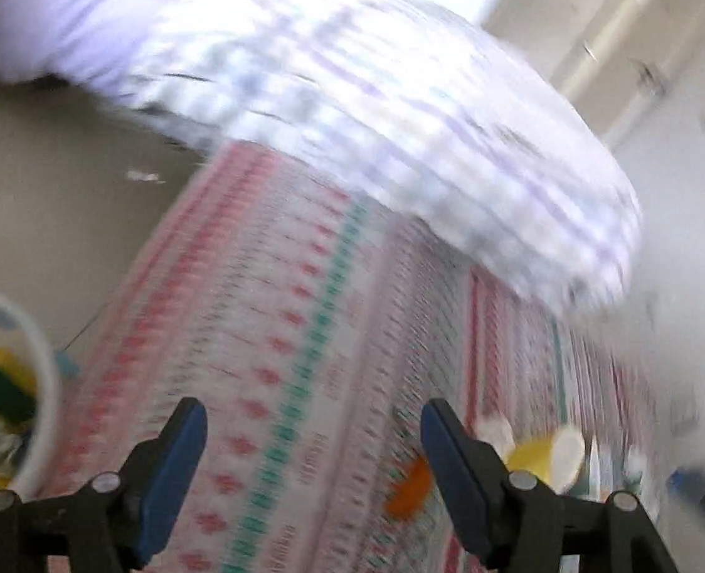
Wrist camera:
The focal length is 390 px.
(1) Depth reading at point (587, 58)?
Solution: 2.729 m
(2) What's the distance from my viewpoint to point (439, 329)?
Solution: 0.386 m
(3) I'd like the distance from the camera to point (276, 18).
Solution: 0.363 m
